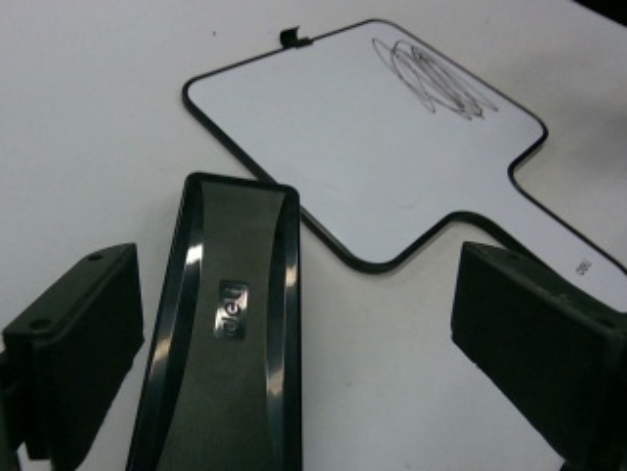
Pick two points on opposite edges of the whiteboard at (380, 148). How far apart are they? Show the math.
Actual span ≈ 25.3 cm
Edges: (249, 61), (624, 311)
Span in pixels = √((624 − 249)² + (311 − 61)²) = 451 px
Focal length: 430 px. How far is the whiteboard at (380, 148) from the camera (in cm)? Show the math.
Depth = focal length × actual span ÷ span in pixels = 430 × 25.3 ÷ 451 = 24.1 cm
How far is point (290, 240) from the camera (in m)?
0.167
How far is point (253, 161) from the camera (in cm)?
22.3
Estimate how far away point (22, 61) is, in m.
0.243
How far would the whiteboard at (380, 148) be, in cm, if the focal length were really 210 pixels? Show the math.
Depth = focal length × actual span ÷ span in pixels = 210 × 25.3 ÷ 451 = 11.8 cm
